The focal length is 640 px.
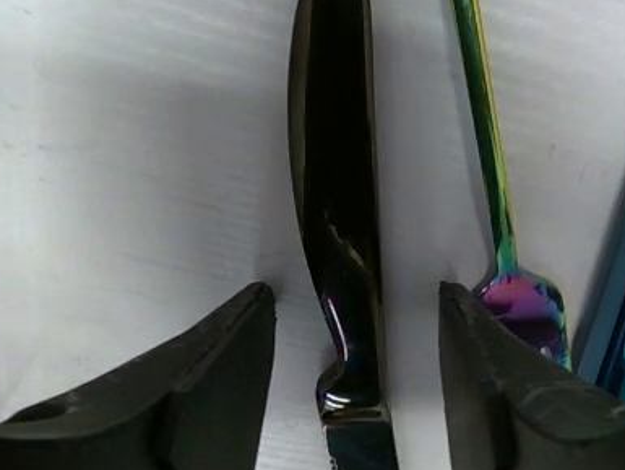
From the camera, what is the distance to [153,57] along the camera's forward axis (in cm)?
12.0

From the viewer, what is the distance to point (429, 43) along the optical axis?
0.11 meters

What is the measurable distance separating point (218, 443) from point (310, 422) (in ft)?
0.24

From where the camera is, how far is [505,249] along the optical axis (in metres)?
0.14

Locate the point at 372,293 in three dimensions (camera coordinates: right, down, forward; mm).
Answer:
(13, 13, 141)

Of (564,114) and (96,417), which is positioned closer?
(96,417)

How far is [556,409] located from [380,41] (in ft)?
0.23

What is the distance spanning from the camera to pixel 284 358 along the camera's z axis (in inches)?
6.39

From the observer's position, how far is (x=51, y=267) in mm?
152

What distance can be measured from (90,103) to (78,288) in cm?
4.9

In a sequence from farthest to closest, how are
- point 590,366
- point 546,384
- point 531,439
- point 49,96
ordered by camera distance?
point 590,366 > point 49,96 > point 546,384 > point 531,439

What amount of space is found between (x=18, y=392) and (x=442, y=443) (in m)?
0.12

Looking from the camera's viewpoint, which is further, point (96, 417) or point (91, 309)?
point (91, 309)

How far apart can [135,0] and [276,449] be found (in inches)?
4.93

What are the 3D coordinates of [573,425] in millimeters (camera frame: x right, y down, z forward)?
(28, 20, 65)

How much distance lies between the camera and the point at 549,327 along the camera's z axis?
143 mm

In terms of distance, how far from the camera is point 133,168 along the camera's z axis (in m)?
0.13

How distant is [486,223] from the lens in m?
0.13

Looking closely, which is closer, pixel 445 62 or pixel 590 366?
pixel 445 62

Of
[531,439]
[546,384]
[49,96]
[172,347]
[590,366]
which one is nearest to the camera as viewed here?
[531,439]

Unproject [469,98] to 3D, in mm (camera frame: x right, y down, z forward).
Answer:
(30, -26, 117)

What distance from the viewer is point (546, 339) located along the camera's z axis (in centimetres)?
14.5
